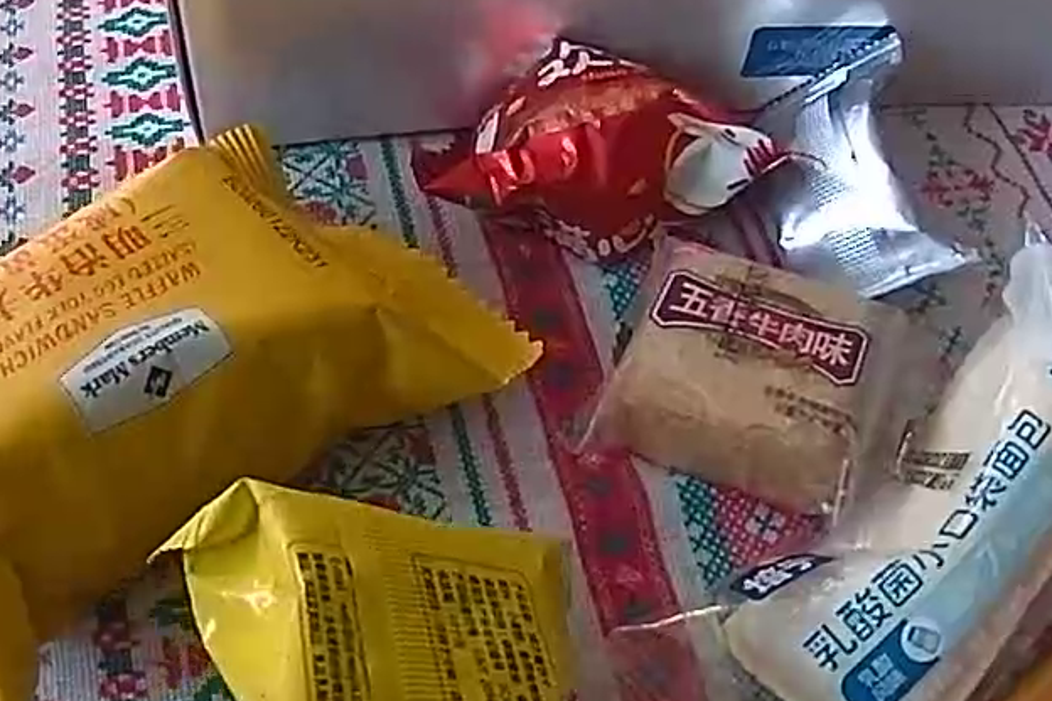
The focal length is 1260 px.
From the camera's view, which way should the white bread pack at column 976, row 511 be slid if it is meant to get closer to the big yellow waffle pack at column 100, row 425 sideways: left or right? Left.
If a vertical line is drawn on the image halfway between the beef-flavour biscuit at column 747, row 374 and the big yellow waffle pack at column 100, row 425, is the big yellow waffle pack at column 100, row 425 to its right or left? Left.
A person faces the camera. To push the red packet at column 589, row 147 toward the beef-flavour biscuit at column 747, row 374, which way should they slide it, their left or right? Left.
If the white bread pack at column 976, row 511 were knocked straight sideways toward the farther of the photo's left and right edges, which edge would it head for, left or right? Left.
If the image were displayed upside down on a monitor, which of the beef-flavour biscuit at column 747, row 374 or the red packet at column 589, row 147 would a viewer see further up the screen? The beef-flavour biscuit.
